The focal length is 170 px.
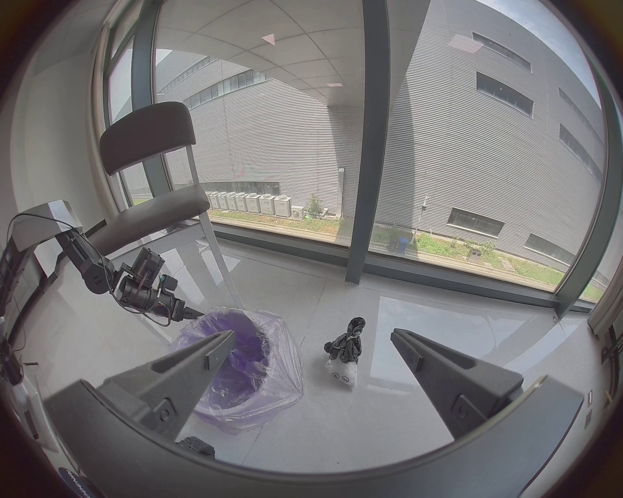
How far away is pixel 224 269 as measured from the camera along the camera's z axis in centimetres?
49.0

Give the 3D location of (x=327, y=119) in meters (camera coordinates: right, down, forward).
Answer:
(0.062, -0.467, 0.504)

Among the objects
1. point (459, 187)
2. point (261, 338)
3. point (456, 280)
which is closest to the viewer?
point (261, 338)

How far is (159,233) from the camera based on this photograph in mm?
319

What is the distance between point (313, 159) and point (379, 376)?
2.568ft

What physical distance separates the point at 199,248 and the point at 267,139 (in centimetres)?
76.6

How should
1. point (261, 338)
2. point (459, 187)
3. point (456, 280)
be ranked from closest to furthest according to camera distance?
point (261, 338) → point (459, 187) → point (456, 280)

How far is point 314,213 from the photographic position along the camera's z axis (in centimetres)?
76.6

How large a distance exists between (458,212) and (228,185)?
1105mm

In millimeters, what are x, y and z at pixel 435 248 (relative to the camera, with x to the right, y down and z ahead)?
(542, -13, 626)

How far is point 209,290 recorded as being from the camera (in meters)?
0.69

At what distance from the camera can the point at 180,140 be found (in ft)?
1.54

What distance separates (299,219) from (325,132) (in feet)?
1.34

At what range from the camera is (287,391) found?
24.2 centimetres

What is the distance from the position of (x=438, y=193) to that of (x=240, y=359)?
0.80 meters

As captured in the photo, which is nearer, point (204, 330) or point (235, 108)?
point (204, 330)

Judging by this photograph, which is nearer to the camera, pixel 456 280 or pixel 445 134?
pixel 445 134

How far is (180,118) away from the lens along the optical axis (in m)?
0.43

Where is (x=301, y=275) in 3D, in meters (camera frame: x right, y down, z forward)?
(-0.040, 0.108, 0.740)

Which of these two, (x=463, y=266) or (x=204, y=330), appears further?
(x=463, y=266)

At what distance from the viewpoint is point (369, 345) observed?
487 millimetres

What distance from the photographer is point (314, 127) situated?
1.763 feet

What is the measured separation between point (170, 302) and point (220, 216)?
85.1 cm
